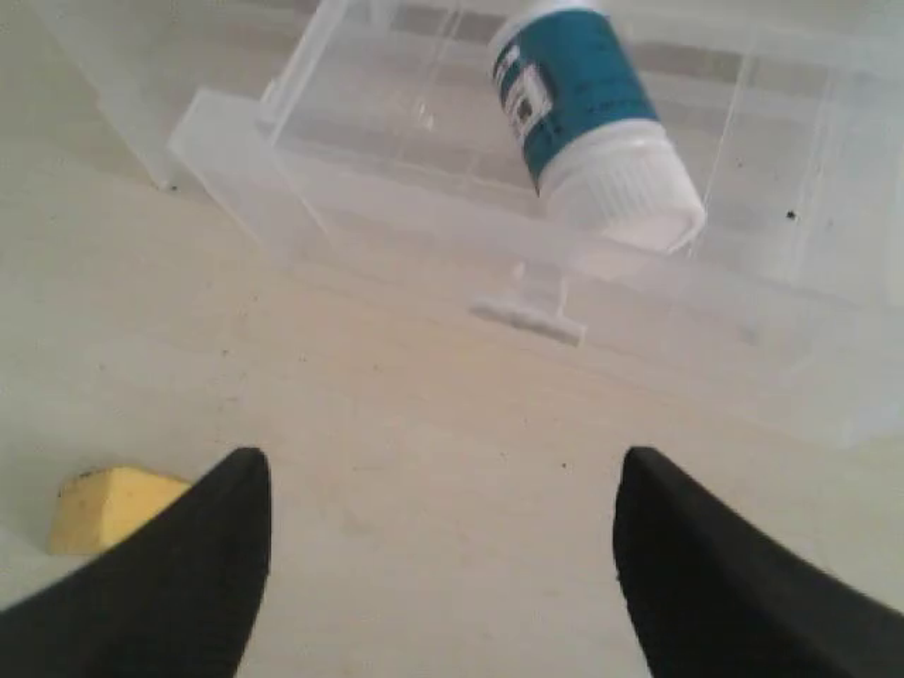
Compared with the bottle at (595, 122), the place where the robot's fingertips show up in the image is lower.
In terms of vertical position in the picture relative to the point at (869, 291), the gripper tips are further down.
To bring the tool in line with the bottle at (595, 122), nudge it right.
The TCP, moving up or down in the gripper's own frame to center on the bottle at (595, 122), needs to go 5 centimetres up.
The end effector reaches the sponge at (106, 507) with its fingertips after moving 15 centimetres to the left, 11 centimetres down and 15 centimetres forward.
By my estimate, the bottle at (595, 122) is 25 centimetres from the camera.
